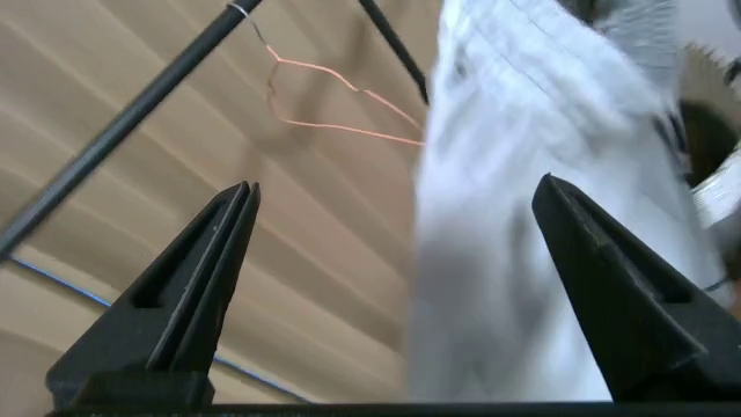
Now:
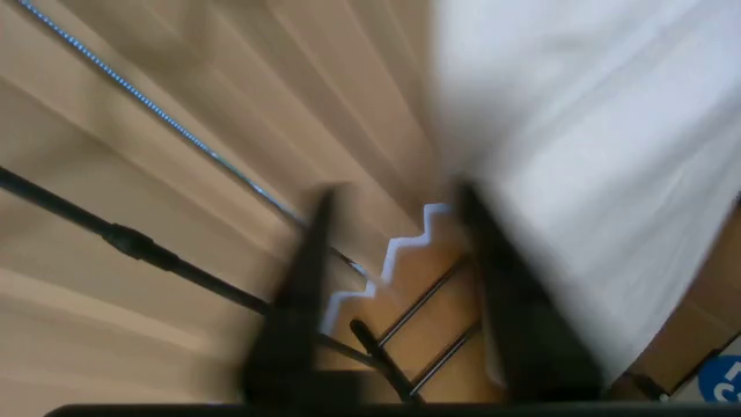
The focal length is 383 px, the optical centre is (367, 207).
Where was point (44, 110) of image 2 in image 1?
[53, 356]
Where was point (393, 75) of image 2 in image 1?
[366, 244]
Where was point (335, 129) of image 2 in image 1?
[323, 303]
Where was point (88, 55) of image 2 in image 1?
[96, 300]
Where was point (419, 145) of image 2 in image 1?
[406, 295]
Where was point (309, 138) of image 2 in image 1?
[301, 317]
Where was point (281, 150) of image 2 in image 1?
[277, 333]
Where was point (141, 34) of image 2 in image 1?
[141, 269]
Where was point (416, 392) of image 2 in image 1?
out of view
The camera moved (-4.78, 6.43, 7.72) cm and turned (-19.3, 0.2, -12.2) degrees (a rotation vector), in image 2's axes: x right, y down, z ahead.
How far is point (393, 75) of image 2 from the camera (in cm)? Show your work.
Match in image 1: (366, 244)
Lens distortion: small
Corrected for the turn = (366, 244) rotated by (19.3, -0.2, 12.2) degrees = (371, 113)
Parallax in y = 113 - 75 = 38 px
Pixels from centre = 113 - 207 = -94 px
Depth = (focal length * move down - pixels from centre * move ahead) / parallax = (383 * 6.43 - (-94) * 7.72) / 38 = (2462.69 - (-725.68)) / 38 = 3188.37 / 38 = 83.9 cm
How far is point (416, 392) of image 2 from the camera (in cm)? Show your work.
Match in image 1: out of view, so can't triangulate
Depth ~ 99.4 cm
